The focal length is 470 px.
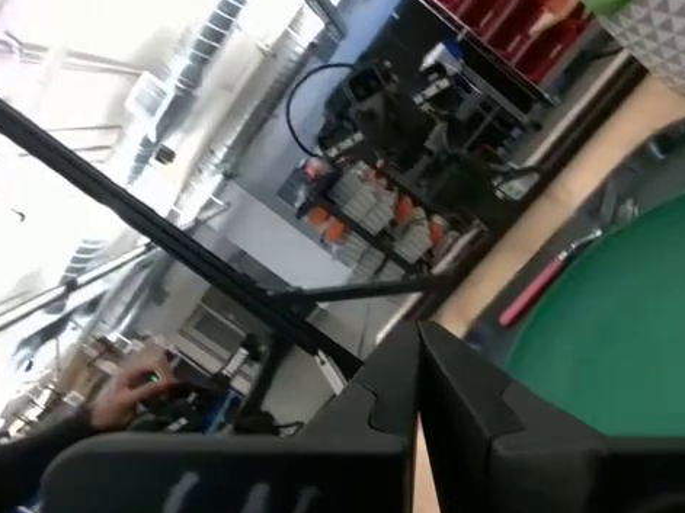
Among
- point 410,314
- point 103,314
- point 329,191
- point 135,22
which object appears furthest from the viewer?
point 103,314

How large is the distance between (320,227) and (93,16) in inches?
95.28

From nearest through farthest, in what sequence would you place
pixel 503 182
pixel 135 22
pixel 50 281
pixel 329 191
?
pixel 503 182 → pixel 329 191 → pixel 135 22 → pixel 50 281

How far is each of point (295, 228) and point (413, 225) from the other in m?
2.803

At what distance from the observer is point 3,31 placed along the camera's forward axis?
311.0 cm

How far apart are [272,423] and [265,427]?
0.020 meters

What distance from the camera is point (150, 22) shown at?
3901 millimetres

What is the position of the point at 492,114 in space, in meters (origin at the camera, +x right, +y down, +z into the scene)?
(1.275, -1.210, 3.929)

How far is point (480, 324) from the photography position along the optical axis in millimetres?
540

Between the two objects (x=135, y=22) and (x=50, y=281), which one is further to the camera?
(x=50, y=281)

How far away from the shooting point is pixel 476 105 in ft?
12.889

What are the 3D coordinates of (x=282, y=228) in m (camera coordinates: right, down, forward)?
(-0.685, -0.322, 5.539)

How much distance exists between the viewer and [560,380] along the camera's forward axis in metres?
0.369

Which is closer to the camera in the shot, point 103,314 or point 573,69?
point 573,69

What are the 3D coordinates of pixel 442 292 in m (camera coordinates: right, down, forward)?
(0.161, 0.058, 0.743)

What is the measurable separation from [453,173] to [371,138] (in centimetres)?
17.8

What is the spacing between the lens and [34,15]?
126.20 inches

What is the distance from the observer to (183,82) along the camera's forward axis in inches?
171.07

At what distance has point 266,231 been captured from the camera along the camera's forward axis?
18.173 feet

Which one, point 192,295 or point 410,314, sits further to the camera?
point 192,295

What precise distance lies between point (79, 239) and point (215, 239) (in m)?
1.410

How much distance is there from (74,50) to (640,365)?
4.219m

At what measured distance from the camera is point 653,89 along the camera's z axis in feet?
1.889
